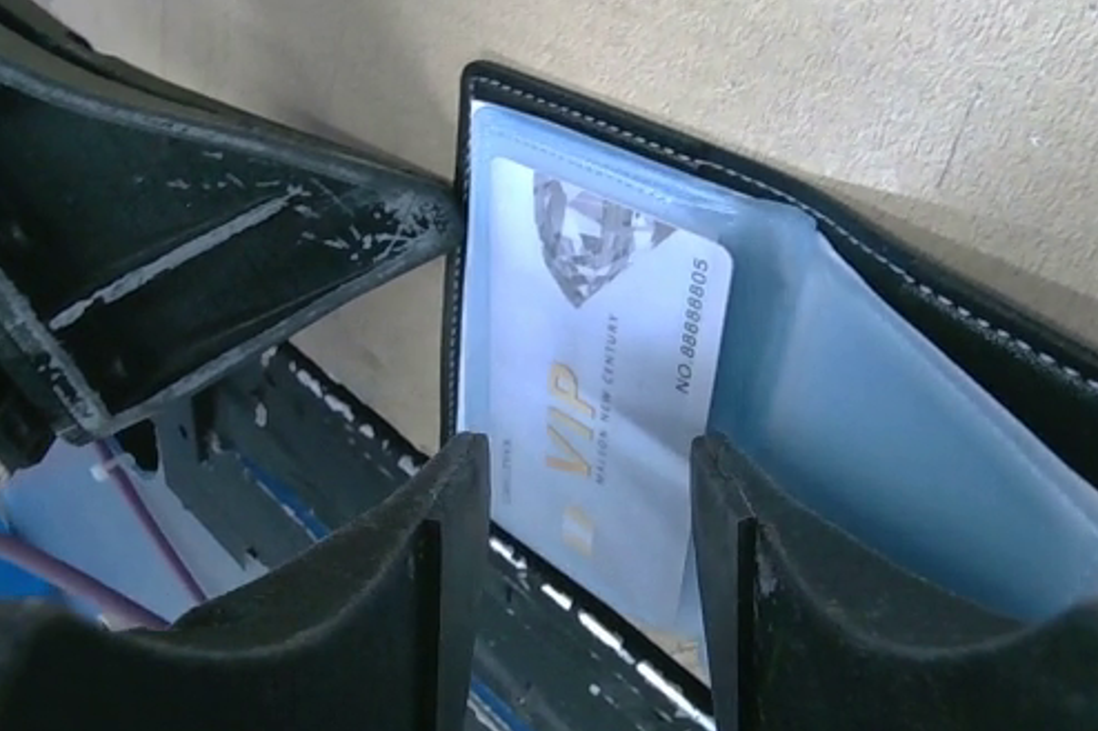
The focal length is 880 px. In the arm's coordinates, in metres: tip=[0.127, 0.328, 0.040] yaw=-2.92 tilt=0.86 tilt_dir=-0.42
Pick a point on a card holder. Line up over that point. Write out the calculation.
Card holder: at (979, 447)
Spot straight below the gripper: (648, 418)
Gap right in the picture ≈ 0.055 m
Gap up in the picture ≈ 0.013 m (as if seen from straight overhead; perspective puts the point's pixel below the landing spot)
Picture right, in the arm's axes = (cos(yaw), sin(yaw)) = (cos(-2.92), sin(-2.92)) = (-0.976, -0.220)
Picture up, in the arm's axes = (-sin(yaw), cos(yaw)) = (0.220, -0.976)
Move = gap right × picture right + gap up × picture up = 0.055 × (-0.976, -0.220) + 0.013 × (0.220, -0.976) = (-0.051, -0.025) m
Goal = tip + move = (0.127, 0.328) + (-0.051, -0.025) = (0.076, 0.303) m
Length of the move = √((-0.051)² + (-0.025)²) = 0.057 m
Already lined up (within 0.02 m)? 0.057 ≥ 0.02, so no
